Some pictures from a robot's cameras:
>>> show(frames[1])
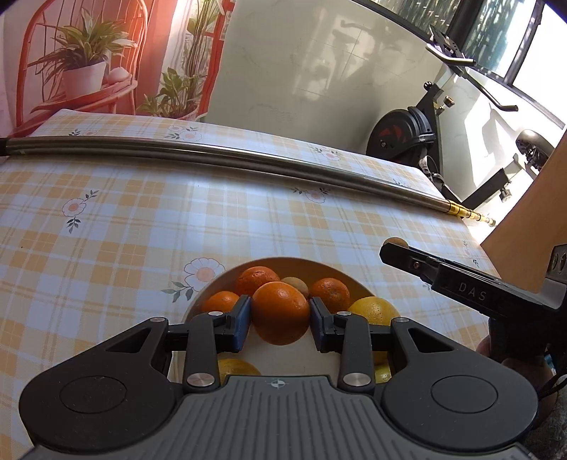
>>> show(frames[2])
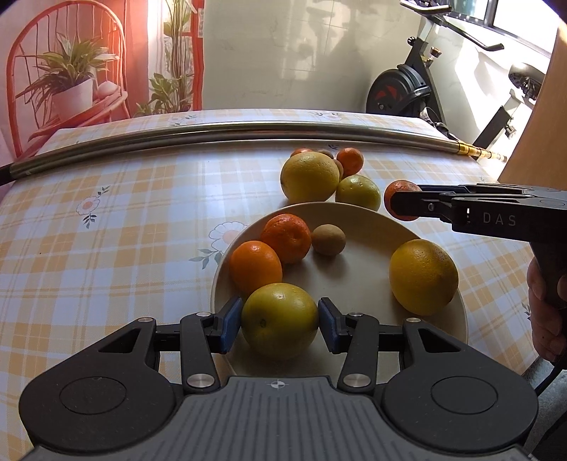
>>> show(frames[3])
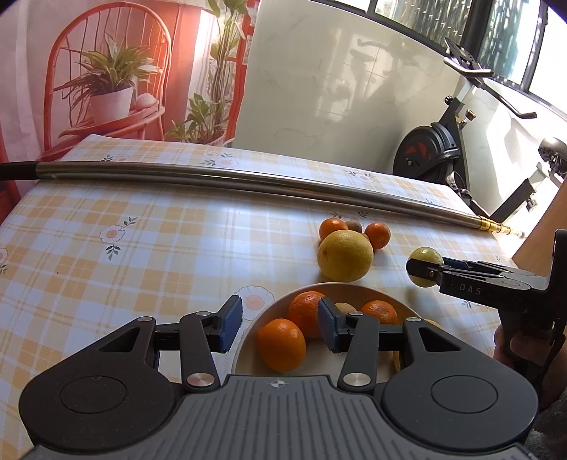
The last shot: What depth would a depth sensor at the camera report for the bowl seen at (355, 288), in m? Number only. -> 0.240
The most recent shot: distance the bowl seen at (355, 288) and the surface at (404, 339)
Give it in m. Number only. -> 0.164
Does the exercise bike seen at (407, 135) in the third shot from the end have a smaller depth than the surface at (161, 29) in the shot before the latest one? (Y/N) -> N
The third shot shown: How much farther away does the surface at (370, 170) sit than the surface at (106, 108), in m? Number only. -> 1.096
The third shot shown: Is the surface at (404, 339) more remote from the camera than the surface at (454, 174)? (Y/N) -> N
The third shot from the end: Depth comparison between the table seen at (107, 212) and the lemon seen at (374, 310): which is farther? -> table
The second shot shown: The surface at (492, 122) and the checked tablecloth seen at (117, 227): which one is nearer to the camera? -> checked tablecloth seen at (117, 227)
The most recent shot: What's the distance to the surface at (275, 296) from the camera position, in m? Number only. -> 0.248
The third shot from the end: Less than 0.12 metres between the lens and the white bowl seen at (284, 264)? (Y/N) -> N
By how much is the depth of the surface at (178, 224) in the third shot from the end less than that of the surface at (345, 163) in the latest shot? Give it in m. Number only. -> 1.304
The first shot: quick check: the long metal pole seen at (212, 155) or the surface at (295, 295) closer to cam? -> surface at (295, 295)
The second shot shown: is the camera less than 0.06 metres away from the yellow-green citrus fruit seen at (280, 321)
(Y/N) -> N
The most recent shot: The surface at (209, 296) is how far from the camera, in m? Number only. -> 0.233
